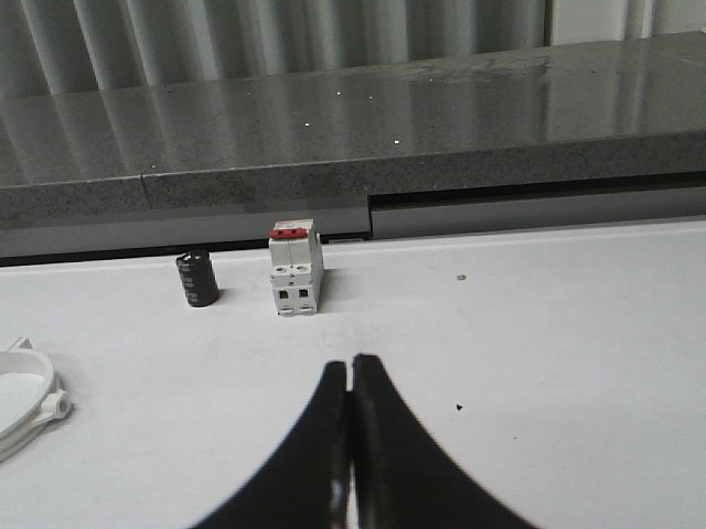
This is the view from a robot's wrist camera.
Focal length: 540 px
Checking: how far is point <461, 319> from my camera right now?
(a) 0.45 m (b) 1.53 m (c) 0.24 m (d) 0.83 m
(a)
Please compute the straight-line distance between point <397, 177> and point <659, 399>.
(a) 0.16 m (b) 0.30 m (c) 0.04 m (d) 0.08 m
(b)
How far off is point <397, 177> from whoever took this picture?
(a) 0.33 m (b) 0.54 m
(b)
Estimate the true distance between point <453, 191> and point <461, 319>.
(a) 0.71 m (b) 0.18 m (c) 0.45 m (d) 0.29 m
(b)
Tell me how far into the scene point <241, 45> sits, measured from the camera.
(a) 1.06 m (b) 1.69 m
(a)
